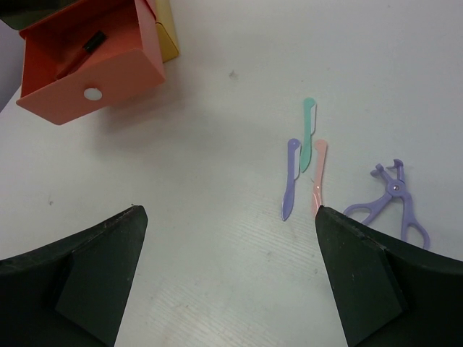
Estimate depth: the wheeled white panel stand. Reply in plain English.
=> I can't spot any wheeled white panel stand.
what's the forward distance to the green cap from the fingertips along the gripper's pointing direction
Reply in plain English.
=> I can't spot any green cap.
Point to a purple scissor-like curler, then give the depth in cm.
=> (396, 189), 29.6 cm
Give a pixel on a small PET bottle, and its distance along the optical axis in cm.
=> This photo doesn't show any small PET bottle.
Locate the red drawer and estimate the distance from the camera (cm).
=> (91, 69), 33.4 cm
